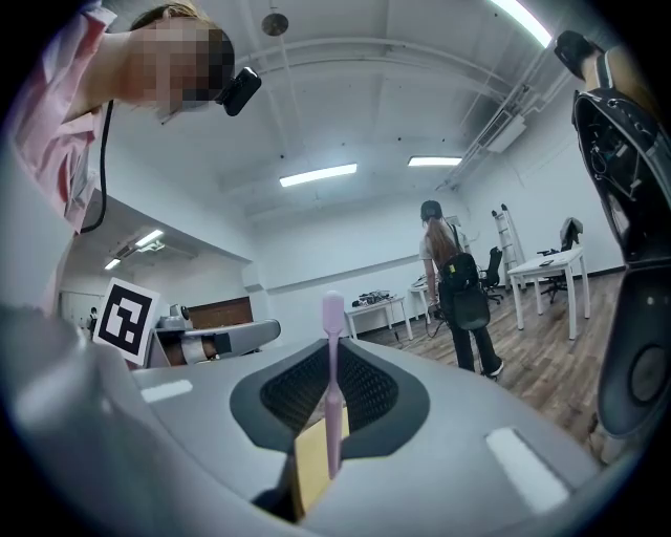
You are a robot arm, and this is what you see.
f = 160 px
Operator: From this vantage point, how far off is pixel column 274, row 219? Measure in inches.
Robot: 139.0 in
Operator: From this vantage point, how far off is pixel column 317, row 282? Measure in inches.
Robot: 133.0 in
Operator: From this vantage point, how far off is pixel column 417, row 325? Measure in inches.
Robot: 110.7 in
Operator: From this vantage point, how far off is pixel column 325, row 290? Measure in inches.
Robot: 132.0 in
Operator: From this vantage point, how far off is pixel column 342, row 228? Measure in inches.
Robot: 137.8 in
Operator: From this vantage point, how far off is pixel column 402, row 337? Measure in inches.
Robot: 98.7 in
